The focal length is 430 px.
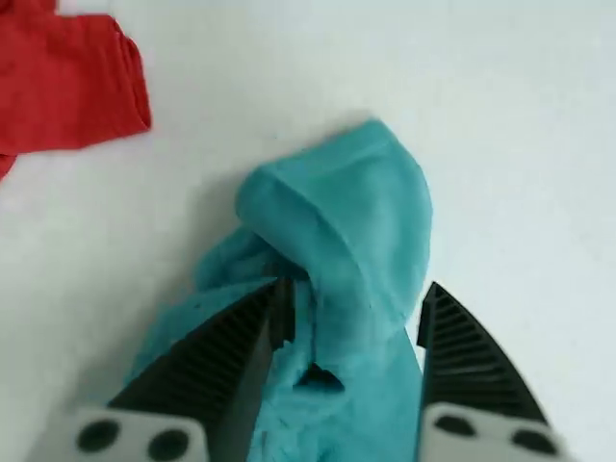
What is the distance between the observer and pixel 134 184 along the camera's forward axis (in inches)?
8.87

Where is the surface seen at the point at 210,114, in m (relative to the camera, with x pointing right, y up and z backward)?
(-0.057, 0.062, -0.231)

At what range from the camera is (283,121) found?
0.23m

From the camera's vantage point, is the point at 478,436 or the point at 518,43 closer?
the point at 478,436

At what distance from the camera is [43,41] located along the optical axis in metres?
0.22

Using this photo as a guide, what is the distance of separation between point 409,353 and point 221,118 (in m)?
0.15

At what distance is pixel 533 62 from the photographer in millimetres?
240

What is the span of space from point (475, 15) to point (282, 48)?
109 millimetres

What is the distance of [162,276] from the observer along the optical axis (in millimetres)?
221

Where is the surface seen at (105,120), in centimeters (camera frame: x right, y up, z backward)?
(-10.8, 5.6, -22.3)

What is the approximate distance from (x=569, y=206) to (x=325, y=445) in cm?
17.5

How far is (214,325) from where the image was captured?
0.11 metres

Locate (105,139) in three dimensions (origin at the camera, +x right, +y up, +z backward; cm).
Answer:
(-11.0, 4.8, -22.6)

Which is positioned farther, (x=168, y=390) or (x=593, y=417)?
(x=593, y=417)

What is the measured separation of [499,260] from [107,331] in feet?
0.67

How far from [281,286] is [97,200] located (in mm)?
144

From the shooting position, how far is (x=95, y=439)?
2.83 inches

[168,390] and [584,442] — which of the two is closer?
[168,390]

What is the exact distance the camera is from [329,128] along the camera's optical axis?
0.761 feet

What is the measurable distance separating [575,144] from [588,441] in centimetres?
15.4

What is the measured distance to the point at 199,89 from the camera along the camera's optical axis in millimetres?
232
